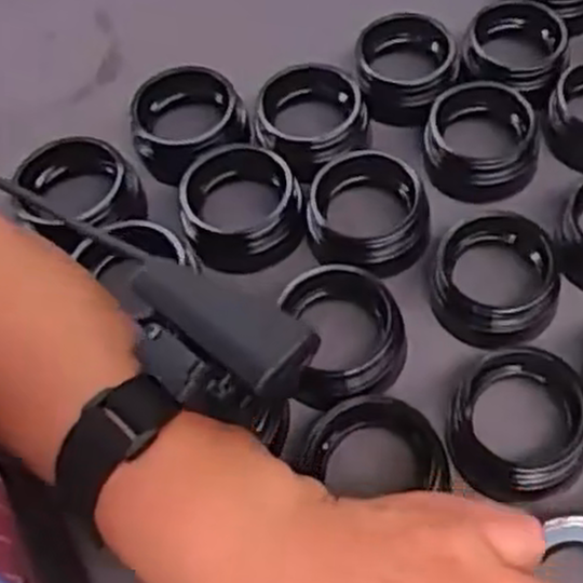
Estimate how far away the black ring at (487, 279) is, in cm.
42.9
